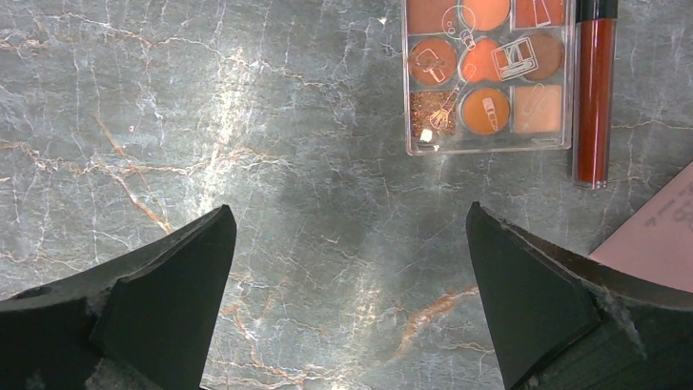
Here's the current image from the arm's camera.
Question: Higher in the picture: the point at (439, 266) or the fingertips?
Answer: the fingertips

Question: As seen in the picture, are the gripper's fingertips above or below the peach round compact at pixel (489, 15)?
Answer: below

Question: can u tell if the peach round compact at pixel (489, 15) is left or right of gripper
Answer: right

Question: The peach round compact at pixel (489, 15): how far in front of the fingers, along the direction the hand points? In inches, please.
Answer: 2.6

